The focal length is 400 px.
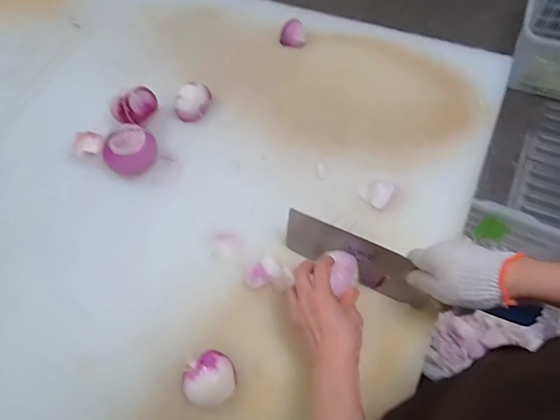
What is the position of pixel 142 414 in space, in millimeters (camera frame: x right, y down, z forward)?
(-176, 263, 495)

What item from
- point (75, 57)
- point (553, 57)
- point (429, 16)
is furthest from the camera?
point (429, 16)

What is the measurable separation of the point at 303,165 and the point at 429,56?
308 mm

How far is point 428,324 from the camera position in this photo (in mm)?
517

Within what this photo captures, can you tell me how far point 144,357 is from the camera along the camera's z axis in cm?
53.2

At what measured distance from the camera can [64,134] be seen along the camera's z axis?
2.317 ft

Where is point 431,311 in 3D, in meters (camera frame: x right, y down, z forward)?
(0.197, 0.132, 0.514)

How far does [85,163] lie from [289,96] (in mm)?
361

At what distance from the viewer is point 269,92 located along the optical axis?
72.3 centimetres

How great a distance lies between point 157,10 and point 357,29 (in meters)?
0.40

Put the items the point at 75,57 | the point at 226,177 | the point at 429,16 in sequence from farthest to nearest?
the point at 429,16 → the point at 75,57 → the point at 226,177

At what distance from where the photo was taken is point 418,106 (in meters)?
0.69

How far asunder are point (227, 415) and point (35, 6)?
0.91m

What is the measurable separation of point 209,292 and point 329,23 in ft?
1.87

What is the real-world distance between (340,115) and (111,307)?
0.48 m

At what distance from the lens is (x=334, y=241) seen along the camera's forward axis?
525 millimetres

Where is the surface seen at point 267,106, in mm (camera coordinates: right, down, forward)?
(-21, -180, 711)

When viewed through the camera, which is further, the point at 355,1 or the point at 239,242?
the point at 355,1

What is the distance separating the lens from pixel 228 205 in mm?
614

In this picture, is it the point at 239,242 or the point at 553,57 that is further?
the point at 553,57

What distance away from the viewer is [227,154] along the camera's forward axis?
66.3 cm

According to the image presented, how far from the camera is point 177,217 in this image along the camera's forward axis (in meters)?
0.61

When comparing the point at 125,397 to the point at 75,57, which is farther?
the point at 75,57
